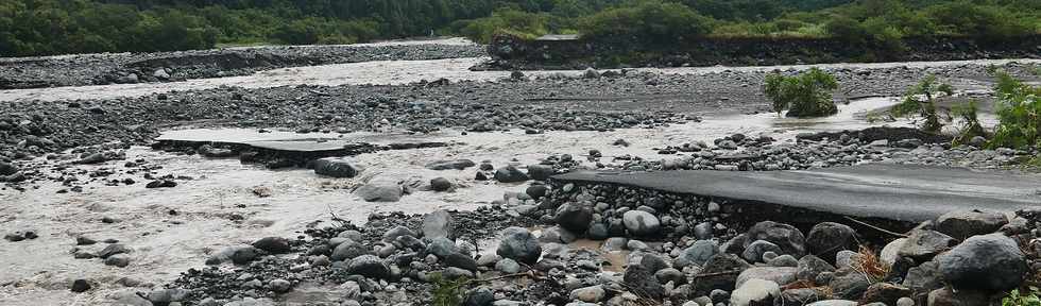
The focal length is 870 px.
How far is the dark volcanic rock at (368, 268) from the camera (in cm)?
562.5
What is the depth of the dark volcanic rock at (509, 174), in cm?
884.4
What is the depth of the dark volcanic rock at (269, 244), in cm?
647.7
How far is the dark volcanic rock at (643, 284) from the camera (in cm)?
514.1
